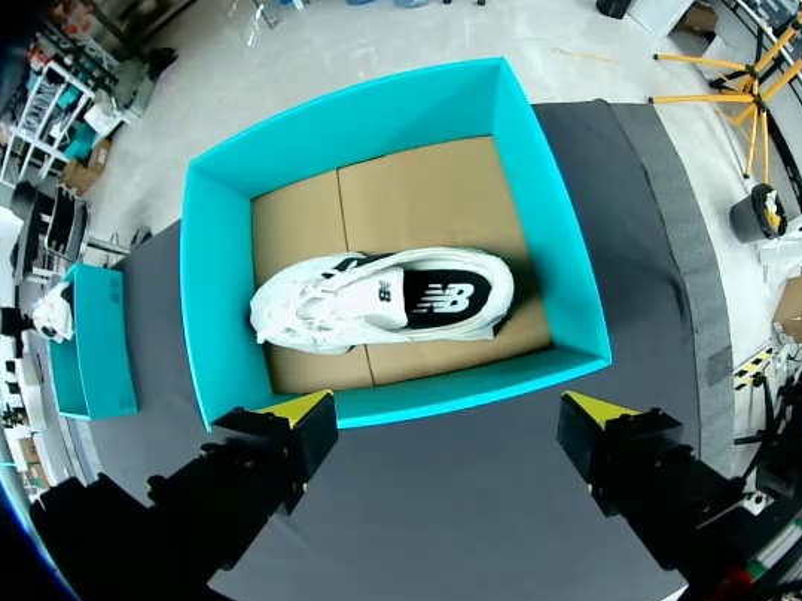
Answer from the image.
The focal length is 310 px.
Prompt: Shove the white shoe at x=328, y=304 away from the white logo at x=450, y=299: does it go right or left in this picture?
Response: left

Prompt: Which side of the white logo, right or left in the image, would need padding to protect it from a sideways knock against the white shoe?
Response: left

